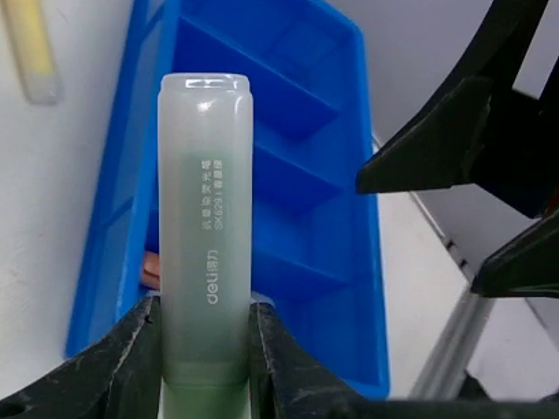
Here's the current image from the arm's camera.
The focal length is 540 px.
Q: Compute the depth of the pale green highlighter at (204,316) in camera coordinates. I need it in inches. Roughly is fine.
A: 5 in
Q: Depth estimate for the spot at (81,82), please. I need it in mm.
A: 394 mm
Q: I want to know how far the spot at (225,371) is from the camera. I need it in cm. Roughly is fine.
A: 13 cm
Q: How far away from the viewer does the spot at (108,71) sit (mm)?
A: 416 mm
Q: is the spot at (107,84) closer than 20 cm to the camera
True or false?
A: false
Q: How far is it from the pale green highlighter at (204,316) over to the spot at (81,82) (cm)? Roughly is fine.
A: 32 cm
